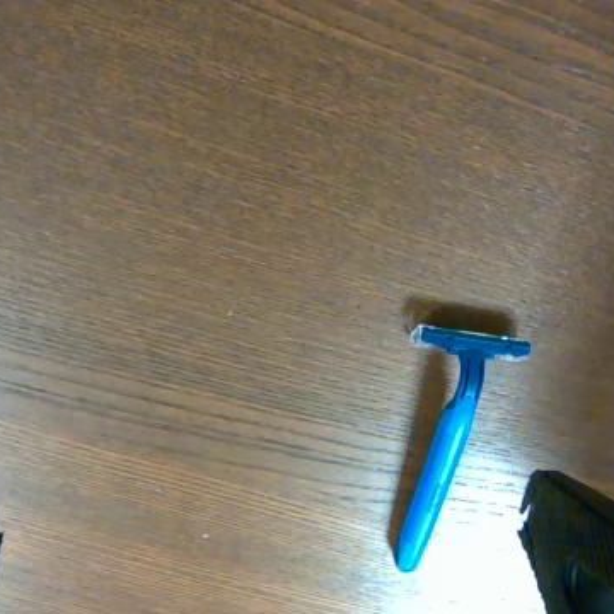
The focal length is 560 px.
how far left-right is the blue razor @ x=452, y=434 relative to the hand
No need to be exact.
Right: 7 centimetres
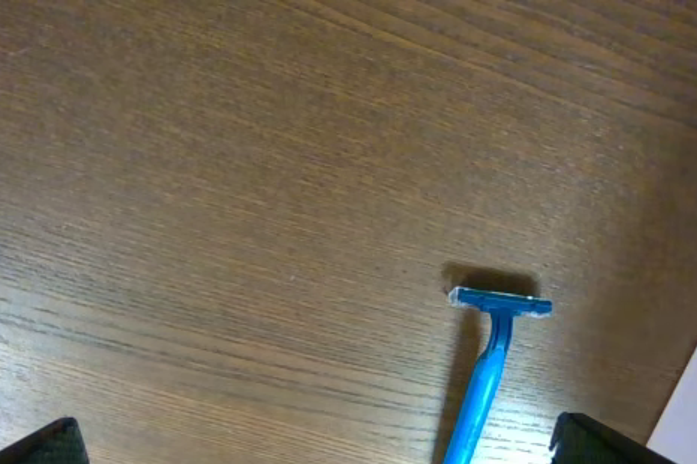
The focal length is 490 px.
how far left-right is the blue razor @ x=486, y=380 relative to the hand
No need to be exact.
Right: 7 centimetres
